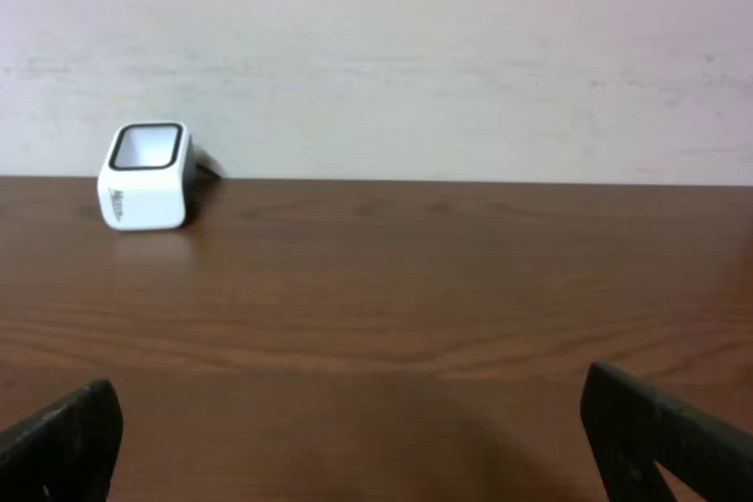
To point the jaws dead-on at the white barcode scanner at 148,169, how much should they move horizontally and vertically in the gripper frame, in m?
Shift 0.205 meters left and 0.049 meters down.

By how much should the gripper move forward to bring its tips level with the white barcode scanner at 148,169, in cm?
39.1 centimeters in the pointing direction.

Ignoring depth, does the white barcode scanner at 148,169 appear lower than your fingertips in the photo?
No.

